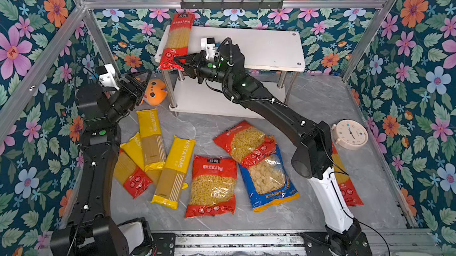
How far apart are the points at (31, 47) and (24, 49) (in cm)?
2.1
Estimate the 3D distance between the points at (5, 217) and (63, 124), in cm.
32.6
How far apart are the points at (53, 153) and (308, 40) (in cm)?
112.9
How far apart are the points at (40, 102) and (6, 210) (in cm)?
31.3
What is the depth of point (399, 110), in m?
0.915
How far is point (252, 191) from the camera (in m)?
0.838
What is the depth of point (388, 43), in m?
0.965
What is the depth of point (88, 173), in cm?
48.2
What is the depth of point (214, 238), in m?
0.777
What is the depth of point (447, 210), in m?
0.727
